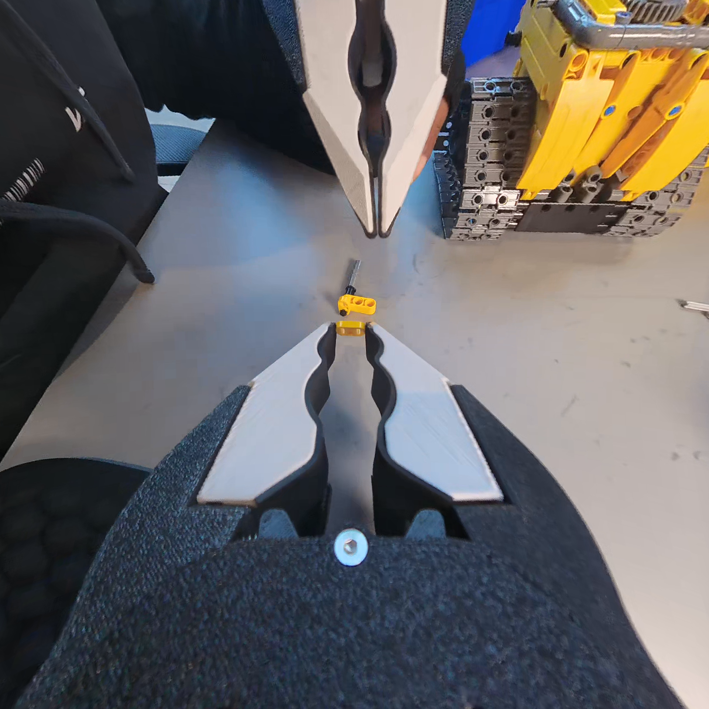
Do you think the thin dark axle at (x=353, y=274) or the small yellow brick connector at (x=351, y=329) is closer to the camera?
[A] the small yellow brick connector
[B] the thin dark axle
A
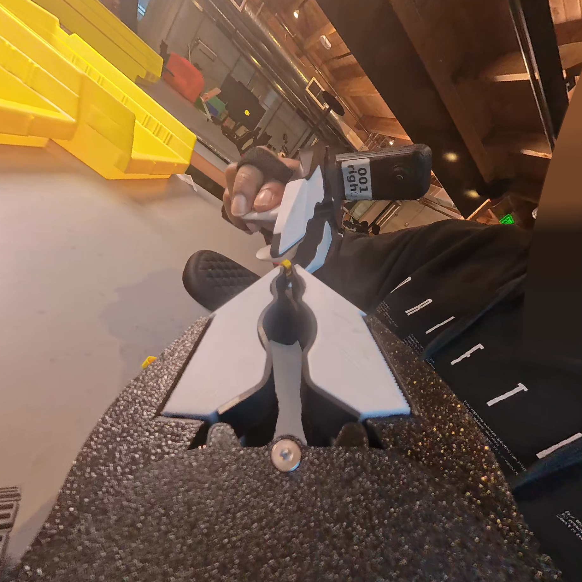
Do you think the point at (x=535, y=49) or the point at (x=511, y=364) is closer to the camera?
[A] the point at (x=511, y=364)
[B] the point at (x=535, y=49)
A
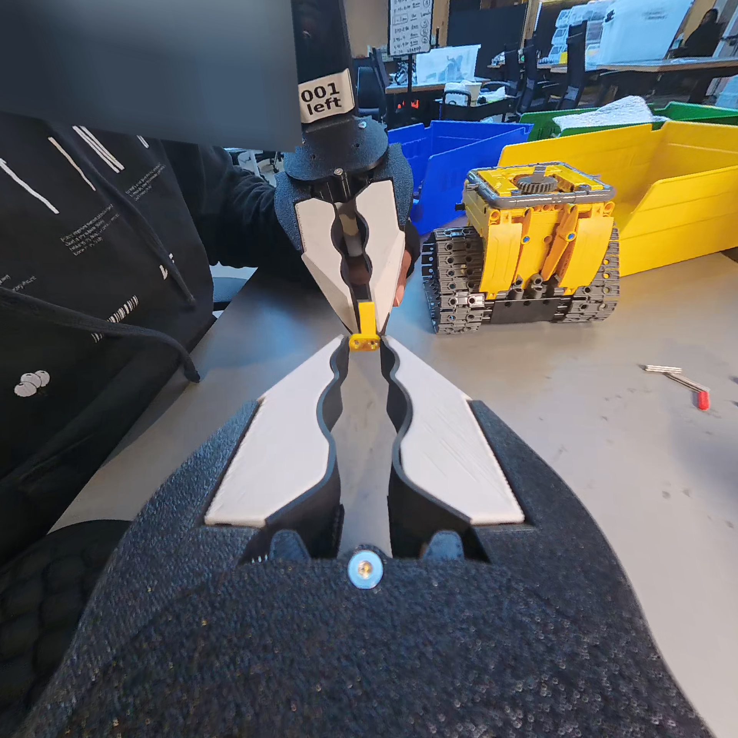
Do you think the point at (x=241, y=210) or the tracked yellow model at (x=527, y=247) is closer to the camera?
[A] the tracked yellow model at (x=527, y=247)
[B] the point at (x=241, y=210)
A
